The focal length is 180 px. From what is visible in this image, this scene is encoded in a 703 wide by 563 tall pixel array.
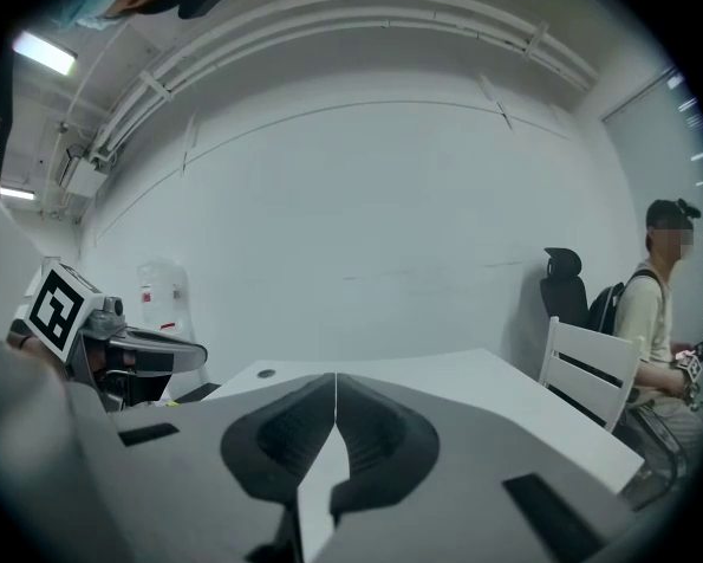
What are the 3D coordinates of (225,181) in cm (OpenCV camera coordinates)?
(-80.6, -65.3, 90.9)

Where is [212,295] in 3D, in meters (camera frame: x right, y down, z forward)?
(-0.853, 0.081, 0.914)

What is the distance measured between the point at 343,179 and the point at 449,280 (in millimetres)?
742

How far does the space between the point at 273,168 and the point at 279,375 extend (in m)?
1.061

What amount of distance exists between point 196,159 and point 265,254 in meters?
1.088

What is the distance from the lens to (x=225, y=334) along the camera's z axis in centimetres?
90.8

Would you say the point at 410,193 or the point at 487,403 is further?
the point at 410,193

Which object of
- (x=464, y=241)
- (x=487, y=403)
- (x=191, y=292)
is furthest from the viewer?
(x=191, y=292)

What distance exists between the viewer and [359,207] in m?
0.851

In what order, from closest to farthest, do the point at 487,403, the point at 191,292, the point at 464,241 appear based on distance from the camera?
the point at 487,403, the point at 464,241, the point at 191,292

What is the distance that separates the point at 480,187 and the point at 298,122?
1142mm

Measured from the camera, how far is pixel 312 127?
0.869 m

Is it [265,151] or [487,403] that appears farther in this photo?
[265,151]

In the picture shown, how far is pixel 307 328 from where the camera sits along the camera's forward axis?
2.852 ft

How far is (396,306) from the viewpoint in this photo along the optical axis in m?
0.839

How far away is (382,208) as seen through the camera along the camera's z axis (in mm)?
844

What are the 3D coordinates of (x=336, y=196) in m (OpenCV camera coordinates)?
(-0.075, -0.432, 0.859)

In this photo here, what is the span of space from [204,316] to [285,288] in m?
0.622

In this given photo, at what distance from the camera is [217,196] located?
2.993ft

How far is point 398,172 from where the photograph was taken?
837mm

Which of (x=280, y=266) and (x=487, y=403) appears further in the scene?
(x=280, y=266)

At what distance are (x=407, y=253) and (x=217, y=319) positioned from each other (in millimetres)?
1142

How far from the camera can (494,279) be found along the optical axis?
2.636 feet
